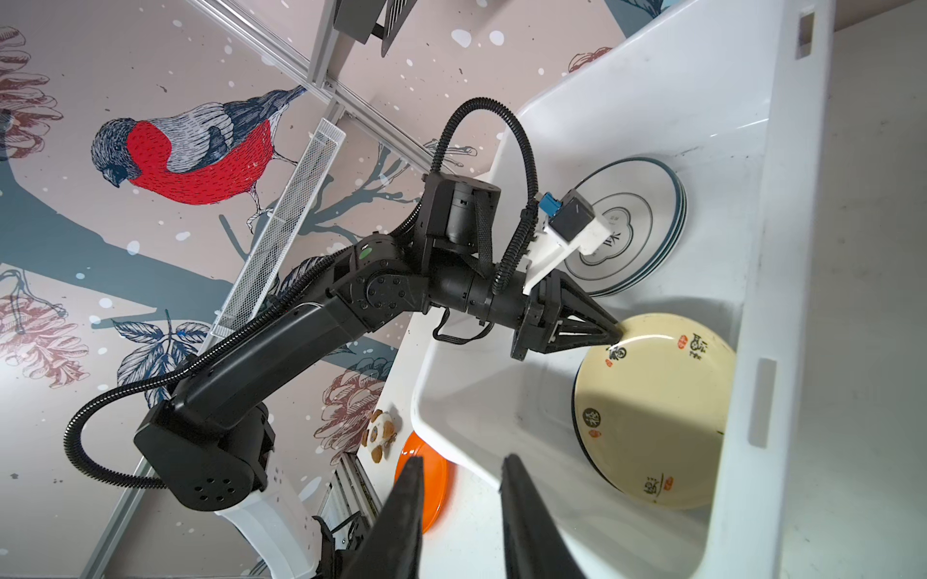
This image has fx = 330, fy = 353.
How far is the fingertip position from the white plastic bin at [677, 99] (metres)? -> ~0.42 m
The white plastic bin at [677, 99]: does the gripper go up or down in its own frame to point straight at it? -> up
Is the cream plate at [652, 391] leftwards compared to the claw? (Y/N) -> N
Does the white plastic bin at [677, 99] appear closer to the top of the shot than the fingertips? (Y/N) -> Y
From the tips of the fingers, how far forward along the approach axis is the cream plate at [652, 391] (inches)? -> ~7 in
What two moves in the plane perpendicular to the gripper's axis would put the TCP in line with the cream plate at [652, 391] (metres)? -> right: 0.18 m, down: 0.13 m
